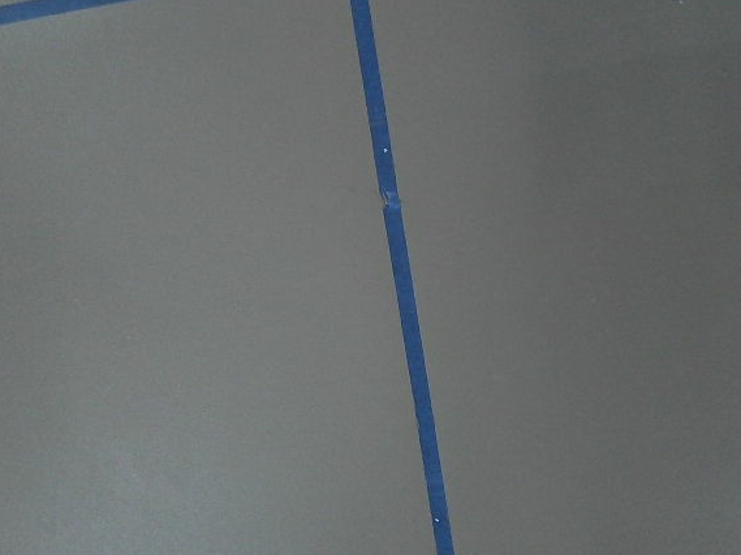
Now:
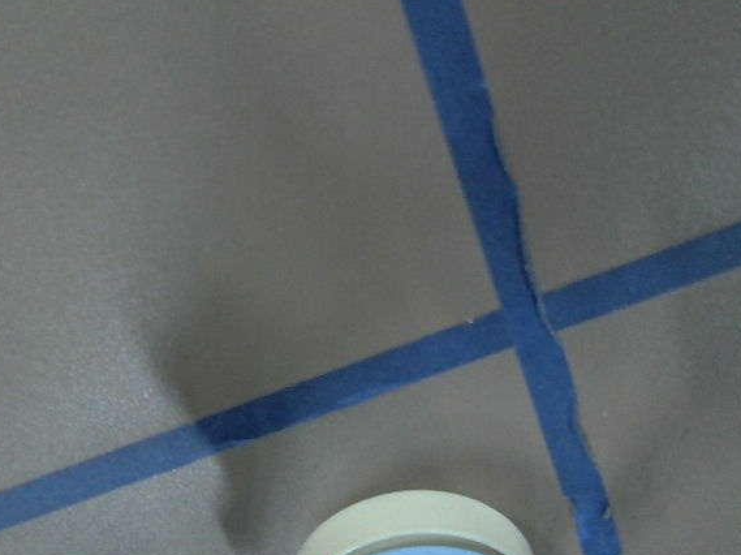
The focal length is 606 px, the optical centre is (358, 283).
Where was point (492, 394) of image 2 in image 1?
out of view
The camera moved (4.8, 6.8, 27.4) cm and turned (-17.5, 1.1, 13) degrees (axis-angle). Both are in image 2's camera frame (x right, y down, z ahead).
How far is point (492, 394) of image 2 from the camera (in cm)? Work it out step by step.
In image 1: out of view, so can't triangulate
Depth: about 14.9 cm
